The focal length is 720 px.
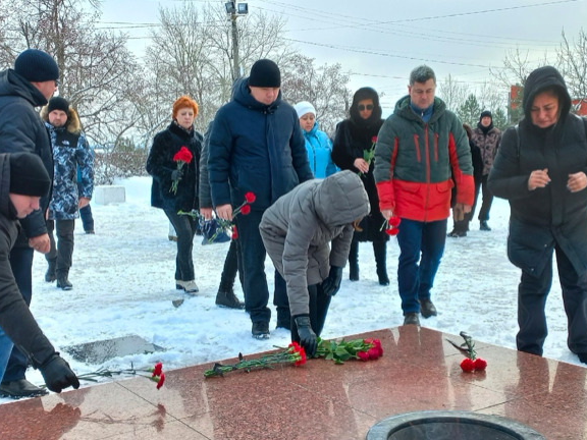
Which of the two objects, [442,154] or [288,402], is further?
[442,154]

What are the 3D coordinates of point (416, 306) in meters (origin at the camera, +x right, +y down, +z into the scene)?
(0.92, 0.64, 5.37)

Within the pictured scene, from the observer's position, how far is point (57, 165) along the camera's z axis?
711 centimetres

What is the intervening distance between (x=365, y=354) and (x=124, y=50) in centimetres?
1748

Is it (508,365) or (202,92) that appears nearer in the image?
(508,365)

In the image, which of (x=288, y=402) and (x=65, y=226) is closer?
(x=288, y=402)

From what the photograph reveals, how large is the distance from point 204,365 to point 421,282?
2743 millimetres

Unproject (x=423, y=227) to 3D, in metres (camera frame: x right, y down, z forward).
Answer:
(0.99, 0.06, 5.50)

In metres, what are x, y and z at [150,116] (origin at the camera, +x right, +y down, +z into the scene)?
(-5.75, -4.16, 28.93)

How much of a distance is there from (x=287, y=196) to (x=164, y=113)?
2670cm

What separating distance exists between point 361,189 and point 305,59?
3571 cm

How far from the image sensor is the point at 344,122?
6976 millimetres

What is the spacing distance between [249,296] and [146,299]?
179 centimetres

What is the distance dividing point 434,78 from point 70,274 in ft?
15.3

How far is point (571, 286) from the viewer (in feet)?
14.2

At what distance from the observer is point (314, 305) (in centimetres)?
420

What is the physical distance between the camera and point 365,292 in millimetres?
6592

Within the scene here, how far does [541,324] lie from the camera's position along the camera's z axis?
4.26 meters

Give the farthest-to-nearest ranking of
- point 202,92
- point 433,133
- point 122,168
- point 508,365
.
point 202,92 > point 122,168 > point 433,133 > point 508,365

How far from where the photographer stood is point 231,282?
6.07 m

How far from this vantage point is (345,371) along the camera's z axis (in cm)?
331

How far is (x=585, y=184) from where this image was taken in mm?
3997

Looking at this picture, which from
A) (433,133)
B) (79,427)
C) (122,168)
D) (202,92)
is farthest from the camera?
(202,92)
